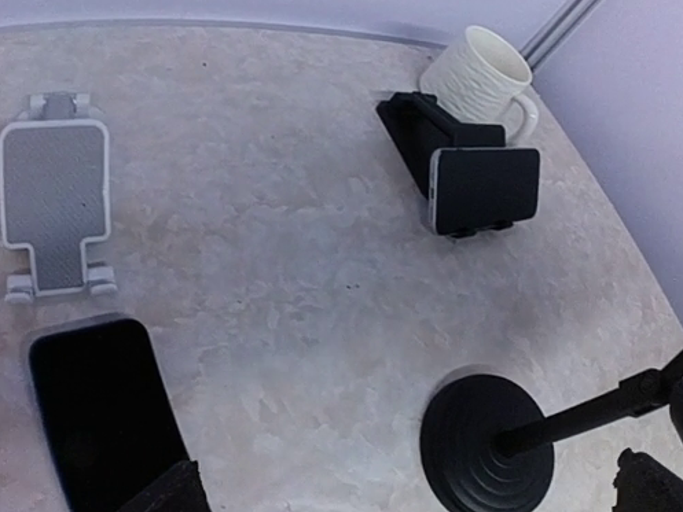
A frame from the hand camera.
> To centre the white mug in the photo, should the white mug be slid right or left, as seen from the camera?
left
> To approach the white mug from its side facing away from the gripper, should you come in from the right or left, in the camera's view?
right
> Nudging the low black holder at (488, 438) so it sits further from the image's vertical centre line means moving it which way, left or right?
right
